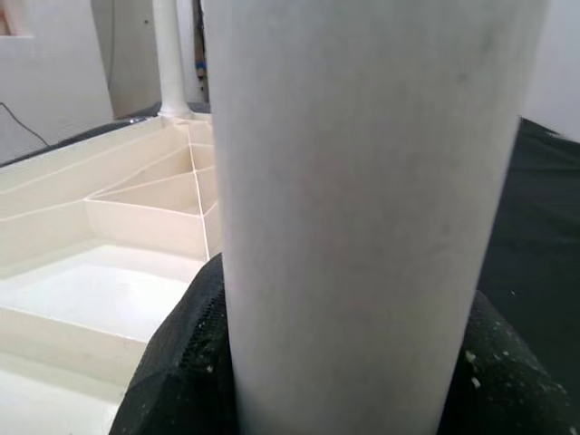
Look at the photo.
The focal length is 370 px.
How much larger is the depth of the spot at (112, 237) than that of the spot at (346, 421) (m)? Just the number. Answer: 0.232
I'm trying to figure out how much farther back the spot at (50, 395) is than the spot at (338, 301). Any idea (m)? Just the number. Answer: 0.129
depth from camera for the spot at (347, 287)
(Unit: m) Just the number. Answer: 0.051
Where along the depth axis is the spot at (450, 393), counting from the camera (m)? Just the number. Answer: 0.060
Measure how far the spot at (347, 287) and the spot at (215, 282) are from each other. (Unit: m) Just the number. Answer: 0.029
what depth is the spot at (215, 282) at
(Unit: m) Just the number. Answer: 0.070
